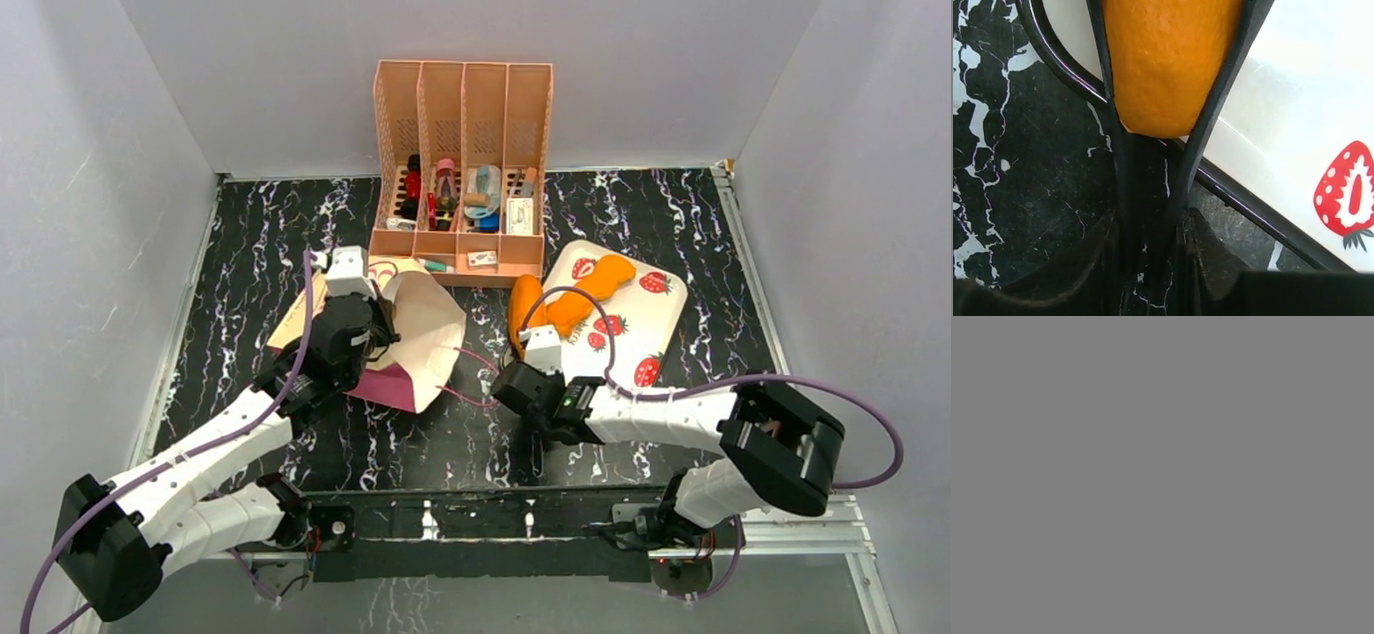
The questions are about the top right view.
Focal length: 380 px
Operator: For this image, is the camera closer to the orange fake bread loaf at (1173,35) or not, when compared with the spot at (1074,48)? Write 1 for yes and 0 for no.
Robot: 1
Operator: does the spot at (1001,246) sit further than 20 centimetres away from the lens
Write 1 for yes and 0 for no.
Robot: 0
